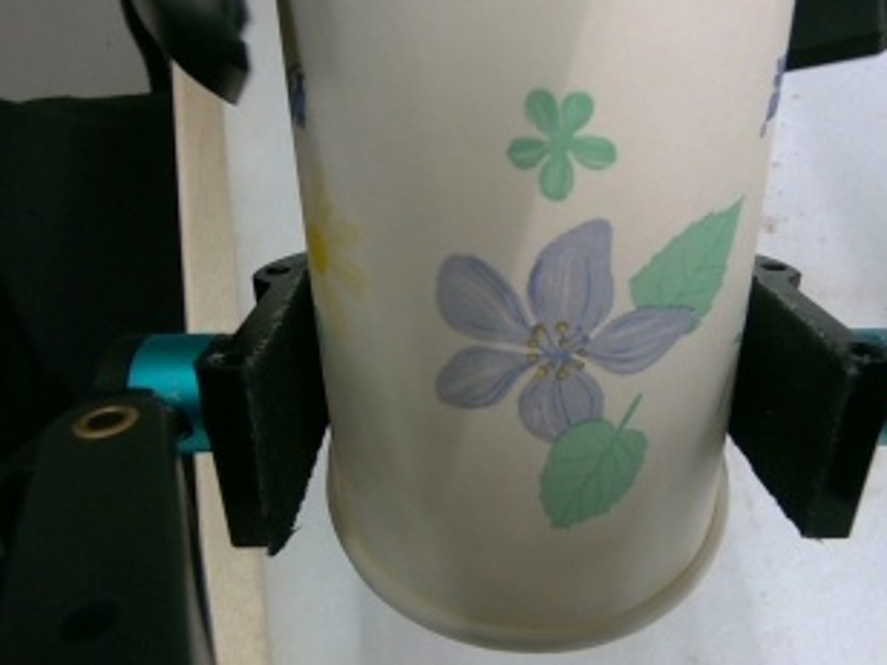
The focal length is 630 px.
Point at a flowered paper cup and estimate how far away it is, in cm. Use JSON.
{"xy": [534, 116], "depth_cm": 6.1}
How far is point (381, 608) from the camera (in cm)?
16.5
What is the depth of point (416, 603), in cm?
9.3
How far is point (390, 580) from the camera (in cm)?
9.4
